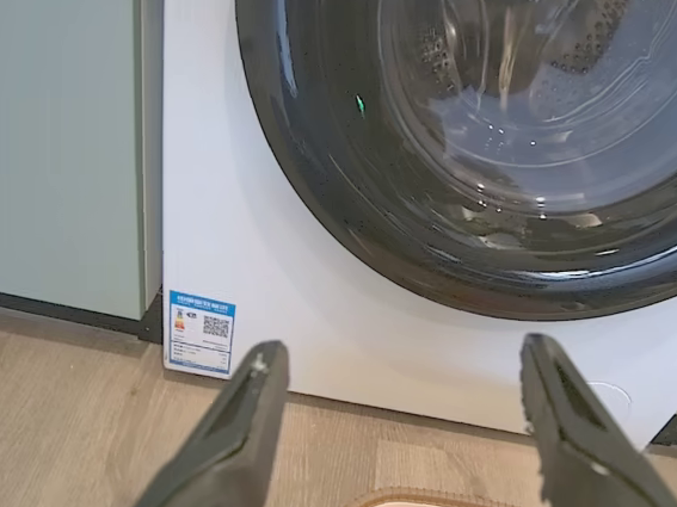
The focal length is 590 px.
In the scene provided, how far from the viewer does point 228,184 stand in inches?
21.05

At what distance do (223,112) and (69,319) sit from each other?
1.146ft

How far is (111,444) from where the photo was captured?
639mm

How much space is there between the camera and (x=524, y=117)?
1.594 feet

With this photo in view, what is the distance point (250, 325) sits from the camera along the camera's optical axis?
63.5cm

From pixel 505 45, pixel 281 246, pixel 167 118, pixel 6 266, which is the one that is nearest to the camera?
pixel 505 45

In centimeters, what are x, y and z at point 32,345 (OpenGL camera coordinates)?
(-35.4, -10.8, -72.9)

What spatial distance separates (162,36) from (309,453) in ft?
1.463

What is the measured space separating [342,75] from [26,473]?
1.598 feet

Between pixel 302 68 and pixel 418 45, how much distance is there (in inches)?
3.69

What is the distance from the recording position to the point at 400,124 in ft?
1.604

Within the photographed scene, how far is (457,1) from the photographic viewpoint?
0.443m

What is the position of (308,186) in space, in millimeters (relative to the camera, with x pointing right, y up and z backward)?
(-23, 55, -494)

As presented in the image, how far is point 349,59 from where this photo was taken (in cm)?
45.5

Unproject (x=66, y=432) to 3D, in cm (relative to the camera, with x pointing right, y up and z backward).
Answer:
(-28.2, -18.8, -64.4)

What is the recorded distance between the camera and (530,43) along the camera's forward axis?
0.453 m

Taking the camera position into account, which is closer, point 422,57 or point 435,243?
point 422,57

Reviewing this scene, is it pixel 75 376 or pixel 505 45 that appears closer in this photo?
pixel 505 45

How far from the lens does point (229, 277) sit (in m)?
0.599

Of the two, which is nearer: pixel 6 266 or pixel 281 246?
pixel 281 246

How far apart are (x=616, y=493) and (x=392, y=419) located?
26.46 inches

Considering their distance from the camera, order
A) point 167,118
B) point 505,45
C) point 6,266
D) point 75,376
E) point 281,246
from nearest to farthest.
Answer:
point 505,45
point 167,118
point 281,246
point 6,266
point 75,376

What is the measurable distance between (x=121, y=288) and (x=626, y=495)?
0.633 meters
